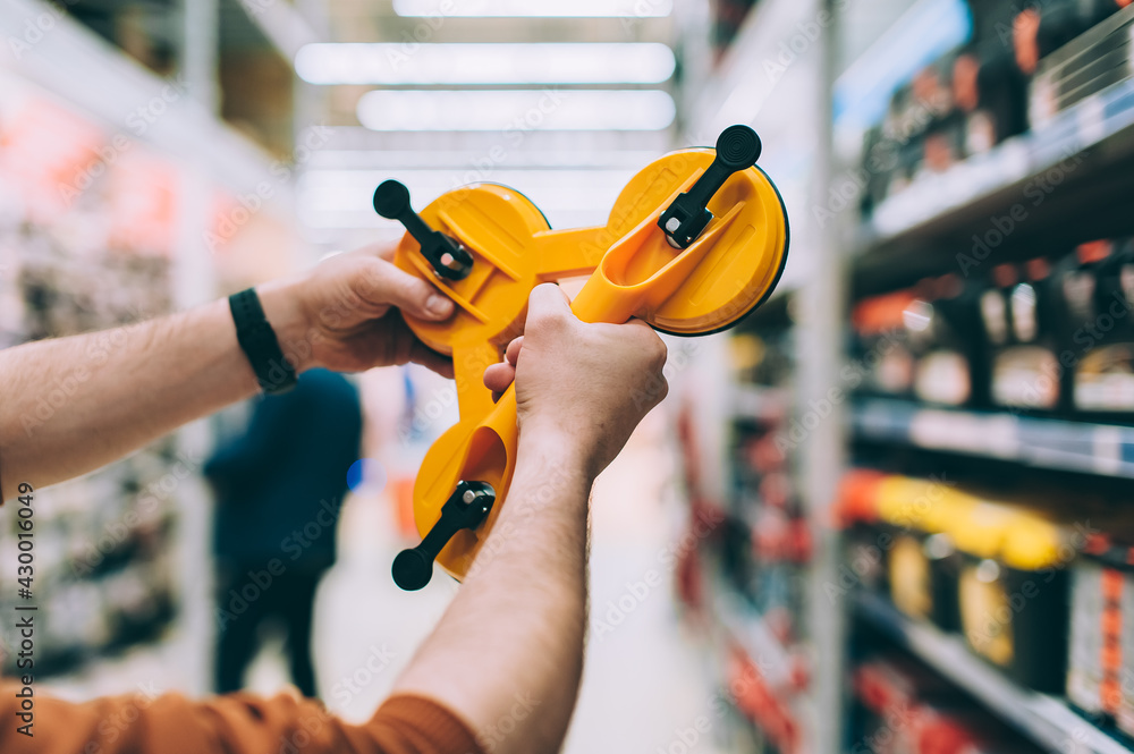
Q: As seen in the photo, which lies farther from the camera: the yellow suction cup lifter or the wristwatch?
A: The wristwatch
Q: How much is the distance from the black pump lever located at [708, 185] to the yellow suction cup lifter located at [633, 269]?
A: Approximately 5.8 centimetres
Q: Looking at this photo, what's the depth of the spot at [1031, 319]?
A: Approximately 54.8 centimetres
Q: please estimate depth for the black pump lever located at [708, 185]
A: Approximately 38.1 centimetres
Q: How far is the wristwatch located at [261, 344] located from the spot at [668, 304]?
A: Approximately 28.1 centimetres
Q: the depth at the spot at [668, 304]?
A: Approximately 40.1 centimetres
Q: i need the depth for the spot at [1061, 408]
A: Approximately 51.7 centimetres
Q: Measure the spot at [1031, 319] to the spot at [1012, 613], straight line.
A: Approximately 21.5 centimetres
